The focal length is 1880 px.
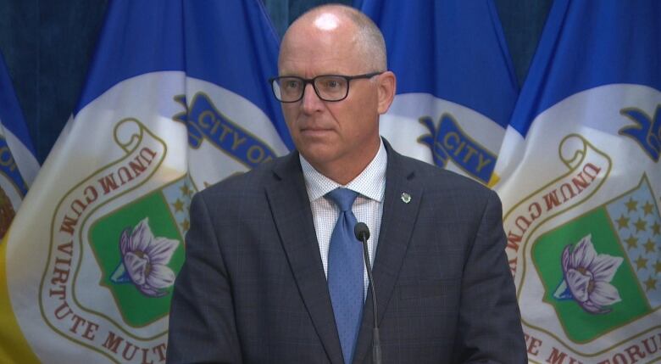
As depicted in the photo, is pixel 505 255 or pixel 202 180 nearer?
pixel 505 255

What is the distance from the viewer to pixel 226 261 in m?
3.94

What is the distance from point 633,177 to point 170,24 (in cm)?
171

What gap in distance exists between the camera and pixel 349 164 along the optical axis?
4.09 meters

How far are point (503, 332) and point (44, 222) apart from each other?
9.34 ft

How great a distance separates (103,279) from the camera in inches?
255

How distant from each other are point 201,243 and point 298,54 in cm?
46

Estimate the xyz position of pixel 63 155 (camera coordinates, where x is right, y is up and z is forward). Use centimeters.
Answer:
(-93, 9, 652)

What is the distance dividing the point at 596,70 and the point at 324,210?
2669 mm

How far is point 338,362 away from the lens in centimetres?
374

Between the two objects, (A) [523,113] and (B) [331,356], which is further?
(A) [523,113]

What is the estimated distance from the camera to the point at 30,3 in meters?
7.11

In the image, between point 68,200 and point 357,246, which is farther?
point 68,200

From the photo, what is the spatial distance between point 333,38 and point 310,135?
21 cm

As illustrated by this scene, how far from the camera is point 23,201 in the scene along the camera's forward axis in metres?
6.48

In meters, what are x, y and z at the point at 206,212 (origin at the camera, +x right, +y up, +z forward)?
(-0.27, -0.07, 4.06)

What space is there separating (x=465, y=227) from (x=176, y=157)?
2.69 meters

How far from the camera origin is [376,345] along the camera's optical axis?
3475mm

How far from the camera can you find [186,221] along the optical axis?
21.8 ft

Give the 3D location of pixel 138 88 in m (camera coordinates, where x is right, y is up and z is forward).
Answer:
(-0.68, 0.33, 6.62)

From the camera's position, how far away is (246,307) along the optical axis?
12.8ft
